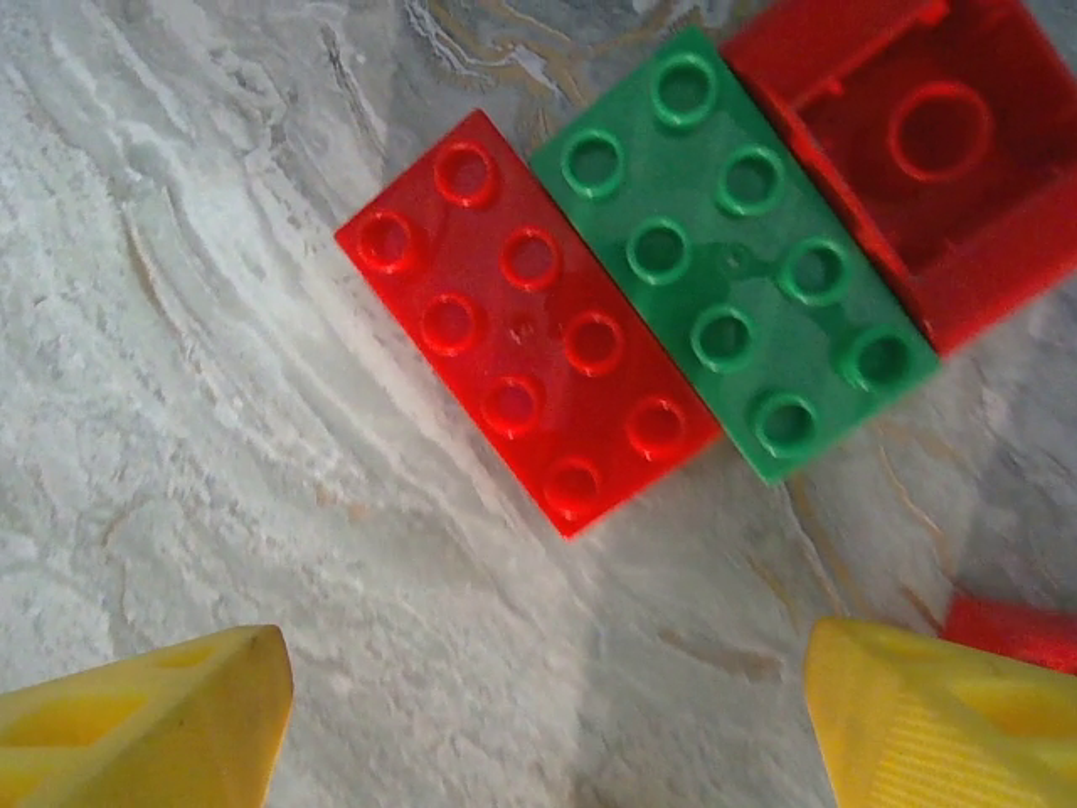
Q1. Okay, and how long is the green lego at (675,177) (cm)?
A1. 6.2 centimeters

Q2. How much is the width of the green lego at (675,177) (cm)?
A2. 3.0 centimeters

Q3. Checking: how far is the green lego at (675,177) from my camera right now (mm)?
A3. 96 millimeters

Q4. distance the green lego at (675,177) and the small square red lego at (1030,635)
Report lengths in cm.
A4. 9.0 centimeters

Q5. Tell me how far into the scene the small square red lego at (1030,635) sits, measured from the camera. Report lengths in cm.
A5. 10.2 centimeters

